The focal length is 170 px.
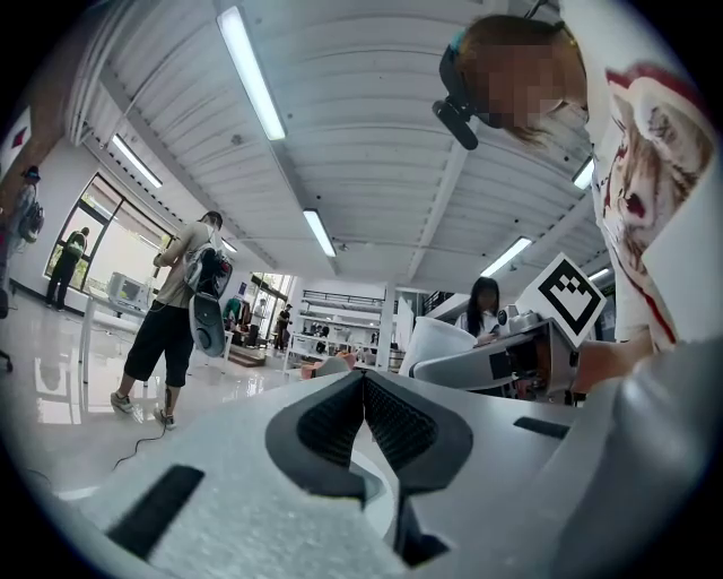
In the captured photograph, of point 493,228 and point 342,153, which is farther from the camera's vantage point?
point 493,228

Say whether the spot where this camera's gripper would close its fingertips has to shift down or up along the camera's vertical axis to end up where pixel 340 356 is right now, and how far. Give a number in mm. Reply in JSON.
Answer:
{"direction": "down", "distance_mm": 885}

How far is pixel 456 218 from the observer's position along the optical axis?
90.92 inches

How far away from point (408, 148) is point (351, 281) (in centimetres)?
350.1

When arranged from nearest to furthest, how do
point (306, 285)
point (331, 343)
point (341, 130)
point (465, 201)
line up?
point (341, 130), point (465, 201), point (331, 343), point (306, 285)

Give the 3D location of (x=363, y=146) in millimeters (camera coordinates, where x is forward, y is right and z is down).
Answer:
(1541, 13, -1538)

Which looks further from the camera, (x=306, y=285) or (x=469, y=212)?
(x=306, y=285)

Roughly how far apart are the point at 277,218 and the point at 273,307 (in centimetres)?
334.5

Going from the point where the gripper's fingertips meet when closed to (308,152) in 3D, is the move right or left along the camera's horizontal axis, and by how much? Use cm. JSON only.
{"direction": "left", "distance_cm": 62.6}

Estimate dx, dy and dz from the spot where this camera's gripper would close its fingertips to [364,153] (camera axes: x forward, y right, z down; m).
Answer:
(1.512, 0.018, -1.565)

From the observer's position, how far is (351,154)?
5.406 feet

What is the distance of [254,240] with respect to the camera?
134.89 inches

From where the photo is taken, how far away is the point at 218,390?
1.735 meters

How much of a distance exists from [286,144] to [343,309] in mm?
3347

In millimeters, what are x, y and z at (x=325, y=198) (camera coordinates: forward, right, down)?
(2340, -536, -1332)

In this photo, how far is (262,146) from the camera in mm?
1532

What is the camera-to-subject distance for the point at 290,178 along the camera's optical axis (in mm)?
1855

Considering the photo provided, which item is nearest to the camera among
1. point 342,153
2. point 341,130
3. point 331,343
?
point 341,130

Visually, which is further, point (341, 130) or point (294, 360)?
point (294, 360)

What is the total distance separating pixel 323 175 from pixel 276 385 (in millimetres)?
3521

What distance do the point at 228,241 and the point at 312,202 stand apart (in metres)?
2.867

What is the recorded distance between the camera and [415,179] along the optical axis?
1850 millimetres

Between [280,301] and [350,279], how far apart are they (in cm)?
260.4

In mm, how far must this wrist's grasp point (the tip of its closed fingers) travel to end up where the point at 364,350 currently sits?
3825

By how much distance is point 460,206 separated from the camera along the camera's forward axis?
2.074 m

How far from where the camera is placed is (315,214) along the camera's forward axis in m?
2.154

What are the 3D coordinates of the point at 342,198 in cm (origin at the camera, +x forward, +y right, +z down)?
(231.4, -27.9, -130.6)
